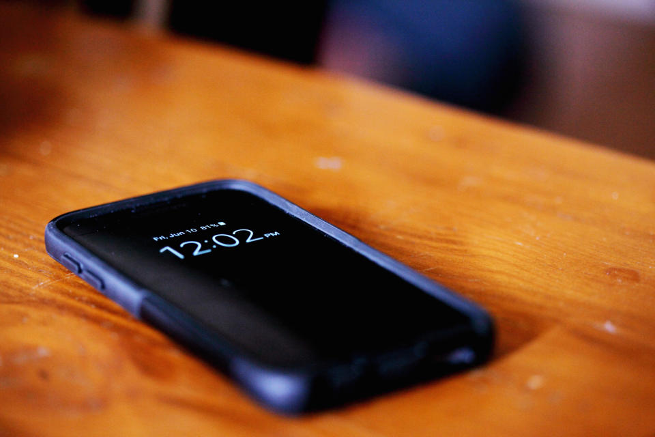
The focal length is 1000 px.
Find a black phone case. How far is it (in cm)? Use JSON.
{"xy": [263, 374], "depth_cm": 28.6}
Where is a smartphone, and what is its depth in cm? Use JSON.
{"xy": [270, 292], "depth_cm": 32.4}
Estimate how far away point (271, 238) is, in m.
0.363
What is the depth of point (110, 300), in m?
0.342
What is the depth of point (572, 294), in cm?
37.6
